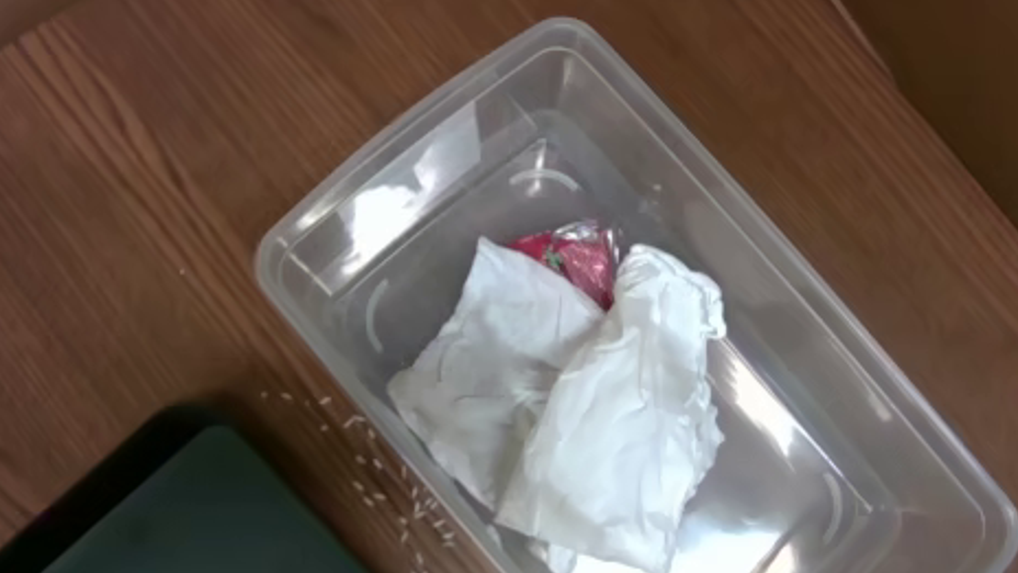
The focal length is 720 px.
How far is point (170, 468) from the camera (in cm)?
37.7
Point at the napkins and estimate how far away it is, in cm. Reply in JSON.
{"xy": [586, 402], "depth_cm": 34.2}
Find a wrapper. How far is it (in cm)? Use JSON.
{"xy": [575, 253], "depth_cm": 39.3}
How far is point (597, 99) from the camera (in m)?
0.351
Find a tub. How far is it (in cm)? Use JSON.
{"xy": [773, 543], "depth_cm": 40.3}
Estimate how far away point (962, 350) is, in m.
0.428
